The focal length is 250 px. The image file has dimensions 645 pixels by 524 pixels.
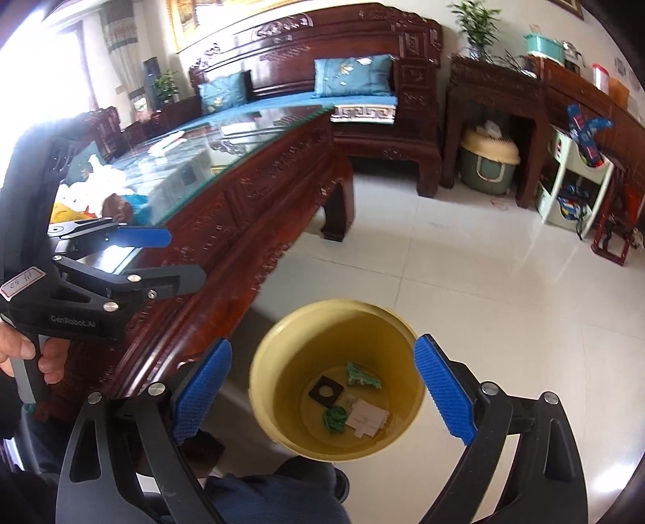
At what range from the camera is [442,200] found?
1.080 metres

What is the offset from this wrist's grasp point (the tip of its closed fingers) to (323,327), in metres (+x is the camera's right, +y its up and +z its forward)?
(0.004, -0.077, 0.357)

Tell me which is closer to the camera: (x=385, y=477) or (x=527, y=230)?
(x=385, y=477)

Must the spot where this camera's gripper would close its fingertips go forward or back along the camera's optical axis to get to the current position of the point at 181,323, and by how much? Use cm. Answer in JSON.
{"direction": "forward", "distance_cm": 21.4}

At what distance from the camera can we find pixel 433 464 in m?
0.415

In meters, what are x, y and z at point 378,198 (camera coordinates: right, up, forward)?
(0.278, 0.348, 1.137)

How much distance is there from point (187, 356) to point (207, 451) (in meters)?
0.328

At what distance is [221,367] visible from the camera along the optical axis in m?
0.098

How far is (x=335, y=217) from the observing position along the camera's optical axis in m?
0.893

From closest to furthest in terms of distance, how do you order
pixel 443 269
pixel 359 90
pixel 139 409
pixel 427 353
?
1. pixel 139 409
2. pixel 427 353
3. pixel 443 269
4. pixel 359 90

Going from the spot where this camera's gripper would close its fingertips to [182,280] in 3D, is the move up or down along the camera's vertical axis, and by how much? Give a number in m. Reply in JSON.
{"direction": "up", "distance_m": 0.031}

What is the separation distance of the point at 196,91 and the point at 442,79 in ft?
6.972

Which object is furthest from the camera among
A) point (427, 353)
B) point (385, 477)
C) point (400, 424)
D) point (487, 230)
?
point (487, 230)

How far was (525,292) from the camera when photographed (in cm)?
68.2

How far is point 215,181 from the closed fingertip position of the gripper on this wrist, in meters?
0.314

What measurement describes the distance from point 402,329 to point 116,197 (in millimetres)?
511

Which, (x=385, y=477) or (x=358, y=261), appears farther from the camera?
(x=358, y=261)

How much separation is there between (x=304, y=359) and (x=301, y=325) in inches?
4.94

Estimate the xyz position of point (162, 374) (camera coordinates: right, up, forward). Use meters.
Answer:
(-0.247, -0.161, 0.304)

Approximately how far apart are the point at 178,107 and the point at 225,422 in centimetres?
222.4

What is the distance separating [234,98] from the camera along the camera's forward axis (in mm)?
1517

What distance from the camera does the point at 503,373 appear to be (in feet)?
1.720

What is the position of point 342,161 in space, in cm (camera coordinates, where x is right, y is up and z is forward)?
(6.9, 36.0, 75.8)

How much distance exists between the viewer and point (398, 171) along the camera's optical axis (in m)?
1.306

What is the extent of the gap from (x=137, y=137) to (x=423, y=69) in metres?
2.028

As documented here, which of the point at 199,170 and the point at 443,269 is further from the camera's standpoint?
the point at 443,269

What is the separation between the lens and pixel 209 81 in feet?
5.155
